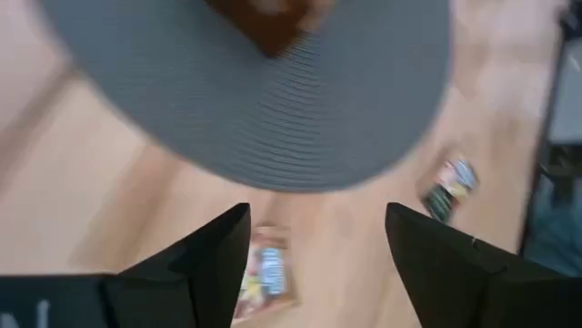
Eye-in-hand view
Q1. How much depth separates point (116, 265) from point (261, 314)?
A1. 3.6 cm

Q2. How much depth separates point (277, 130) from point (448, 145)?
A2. 9.6 cm

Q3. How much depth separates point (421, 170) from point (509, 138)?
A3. 8.2 cm

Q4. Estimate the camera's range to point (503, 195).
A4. 35.9 cm

